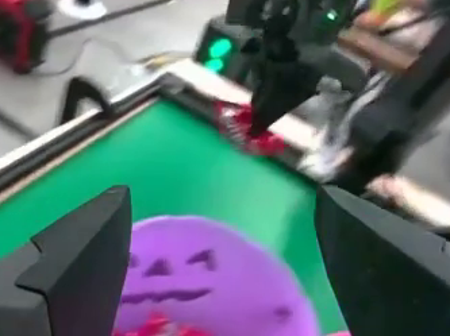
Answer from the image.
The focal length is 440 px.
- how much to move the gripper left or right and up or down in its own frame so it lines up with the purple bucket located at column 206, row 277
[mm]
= 5 right, 213 down
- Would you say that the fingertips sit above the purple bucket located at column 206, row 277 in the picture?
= yes
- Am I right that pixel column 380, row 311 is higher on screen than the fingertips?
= no
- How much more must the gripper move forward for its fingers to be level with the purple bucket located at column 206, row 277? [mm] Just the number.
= 243
